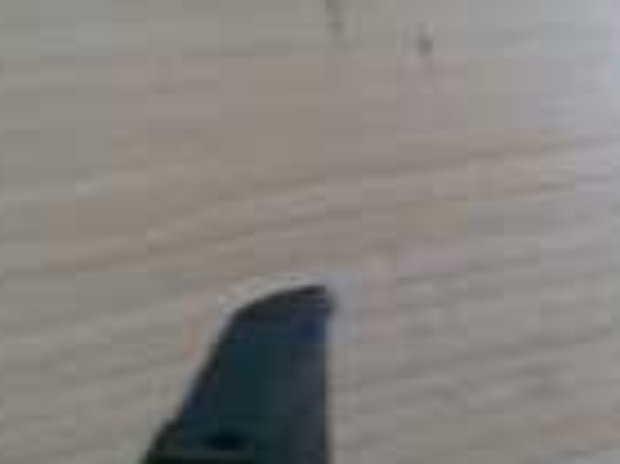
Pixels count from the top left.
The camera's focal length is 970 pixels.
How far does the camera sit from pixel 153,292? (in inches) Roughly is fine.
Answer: Approximately 8 inches
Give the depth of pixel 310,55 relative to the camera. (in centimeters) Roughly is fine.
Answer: Approximately 24 centimeters
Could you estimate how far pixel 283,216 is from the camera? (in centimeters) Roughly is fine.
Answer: Approximately 20 centimeters
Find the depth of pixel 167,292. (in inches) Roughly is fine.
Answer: Approximately 8 inches
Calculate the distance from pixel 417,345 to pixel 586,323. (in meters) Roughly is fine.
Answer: Approximately 0.03 meters
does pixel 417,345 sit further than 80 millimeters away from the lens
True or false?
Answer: True
